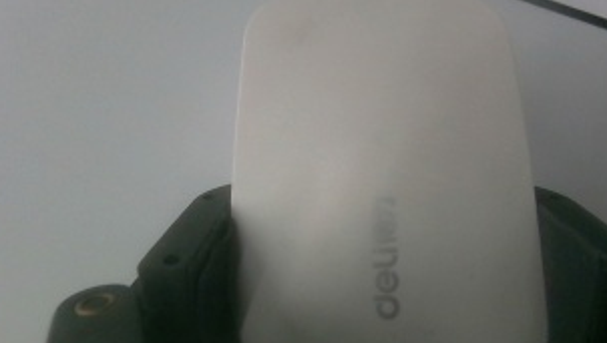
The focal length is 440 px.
Q1. At what distance from the camera does the eraser @ 382,149 appear?
A1. about 9.0 centimeters

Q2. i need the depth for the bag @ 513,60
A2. I can't see the bag here.

